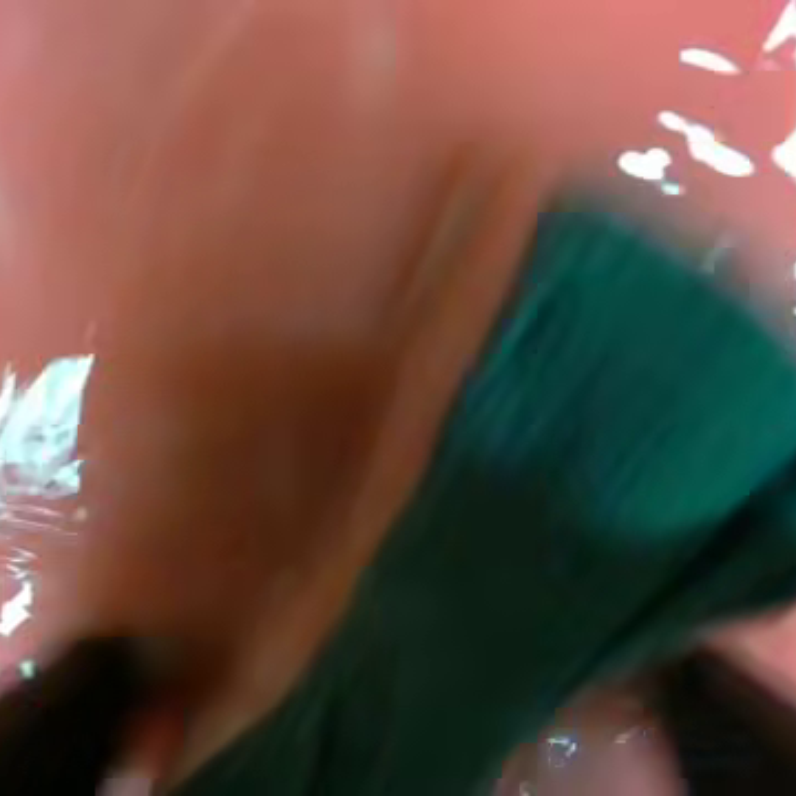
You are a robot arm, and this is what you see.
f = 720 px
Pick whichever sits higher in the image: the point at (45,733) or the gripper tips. The gripper tips are higher in the image.
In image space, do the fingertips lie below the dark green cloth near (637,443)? Yes.
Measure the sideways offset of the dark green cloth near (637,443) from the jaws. Maybe 0.028 m right.
